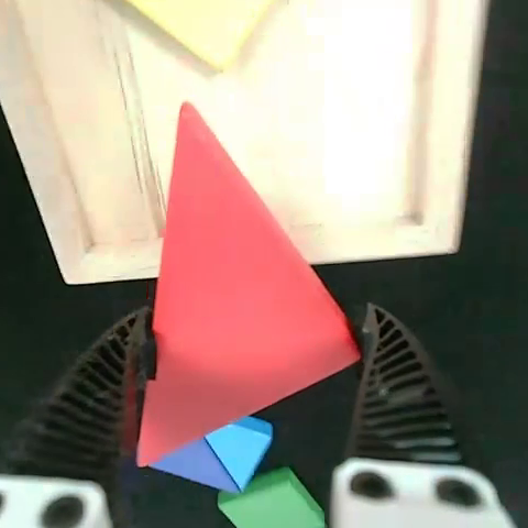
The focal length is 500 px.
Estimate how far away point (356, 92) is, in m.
0.138
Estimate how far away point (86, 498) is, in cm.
7.4
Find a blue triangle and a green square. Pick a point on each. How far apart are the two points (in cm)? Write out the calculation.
Blue triangle: at (240, 444), depth ≈ 19.7 cm
Green square: at (274, 501), depth ≈ 21.1 cm
Offset in the image plane ≈ 3.2 cm
Depth offset = 21.1 - 19.7 = 1.4 cm
Distance = √(offset in the image plane² + depth offset²) = √(3.2² + 1.4²) = 3.5 cm
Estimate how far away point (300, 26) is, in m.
0.130
